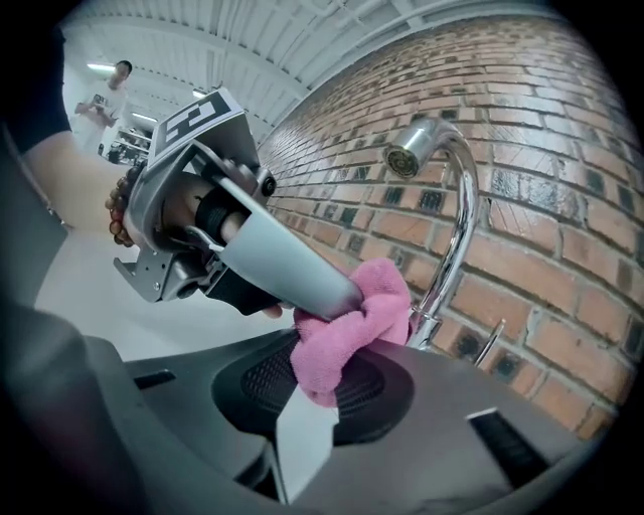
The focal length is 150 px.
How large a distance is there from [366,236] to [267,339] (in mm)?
287

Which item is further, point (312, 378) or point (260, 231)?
point (260, 231)

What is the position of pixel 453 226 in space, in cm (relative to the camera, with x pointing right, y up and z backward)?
(21.1, 4.5, -18.9)

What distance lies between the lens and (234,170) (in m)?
0.097

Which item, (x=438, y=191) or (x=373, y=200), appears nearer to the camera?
(x=438, y=191)

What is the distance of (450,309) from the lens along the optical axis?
0.554 feet

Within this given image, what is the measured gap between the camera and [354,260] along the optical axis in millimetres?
320

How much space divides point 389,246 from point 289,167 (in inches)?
31.07

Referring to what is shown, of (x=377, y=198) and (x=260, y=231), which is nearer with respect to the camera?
(x=260, y=231)

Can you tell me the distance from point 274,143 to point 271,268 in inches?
81.31

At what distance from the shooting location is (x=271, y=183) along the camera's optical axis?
13.4 centimetres

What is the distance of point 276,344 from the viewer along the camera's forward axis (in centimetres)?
6.4

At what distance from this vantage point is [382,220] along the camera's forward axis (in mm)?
290

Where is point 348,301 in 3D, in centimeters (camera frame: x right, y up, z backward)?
(2.0, -3.0, -9.8)

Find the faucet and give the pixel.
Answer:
(465, 206)

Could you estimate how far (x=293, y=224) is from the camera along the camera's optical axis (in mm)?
567

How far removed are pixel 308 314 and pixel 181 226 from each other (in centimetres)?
10.9

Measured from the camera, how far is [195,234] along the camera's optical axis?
9.2 cm
